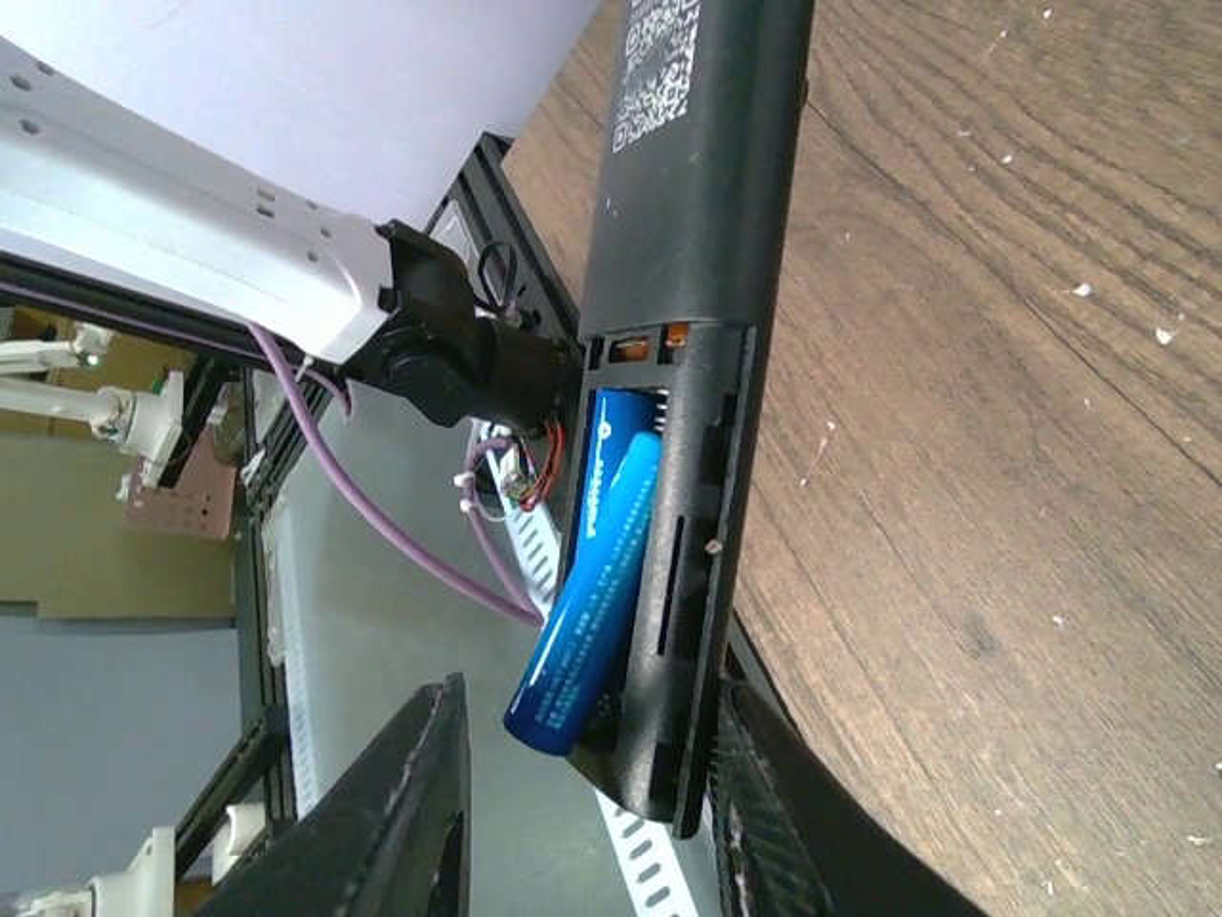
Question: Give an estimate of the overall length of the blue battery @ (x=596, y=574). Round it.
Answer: 0.04 m

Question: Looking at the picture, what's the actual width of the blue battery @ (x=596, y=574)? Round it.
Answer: 0.01 m

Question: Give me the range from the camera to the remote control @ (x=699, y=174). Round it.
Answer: 0.09 m

